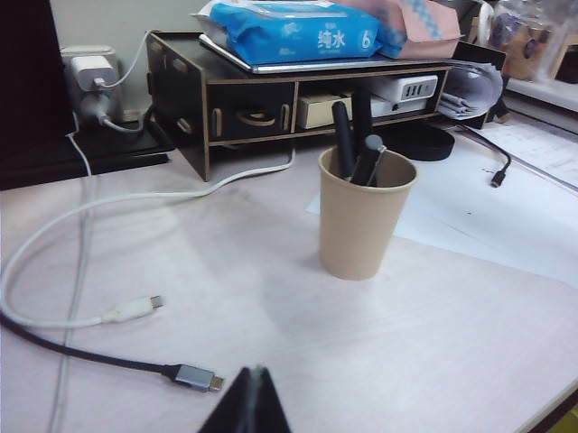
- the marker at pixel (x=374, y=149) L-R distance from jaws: right 5.5 centimeters
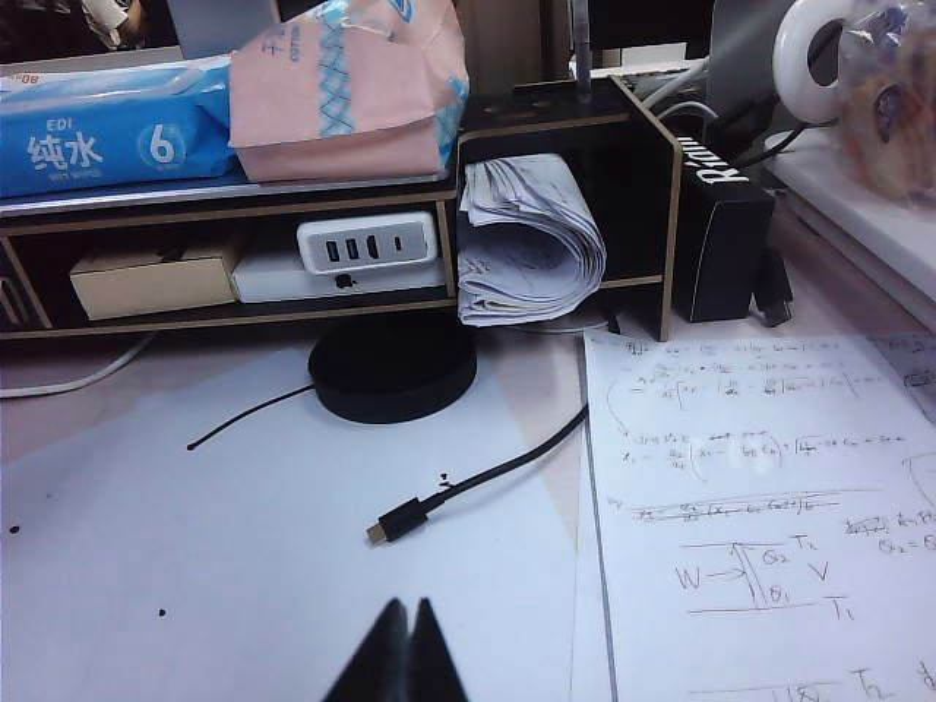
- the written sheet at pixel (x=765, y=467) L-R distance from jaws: right 13.9 centimeters
